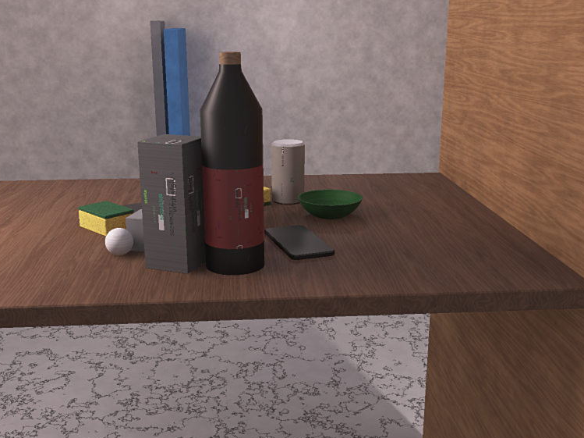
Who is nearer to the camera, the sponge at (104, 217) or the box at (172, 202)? The box.
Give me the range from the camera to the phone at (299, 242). 1100 mm.
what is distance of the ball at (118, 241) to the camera 1041 mm.
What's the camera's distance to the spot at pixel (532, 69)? 1120 mm.
